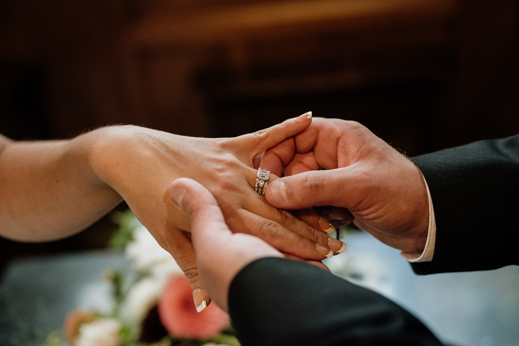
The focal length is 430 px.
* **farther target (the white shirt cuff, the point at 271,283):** the white shirt cuff
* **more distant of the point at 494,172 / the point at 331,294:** the point at 494,172
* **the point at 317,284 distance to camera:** 0.21 m
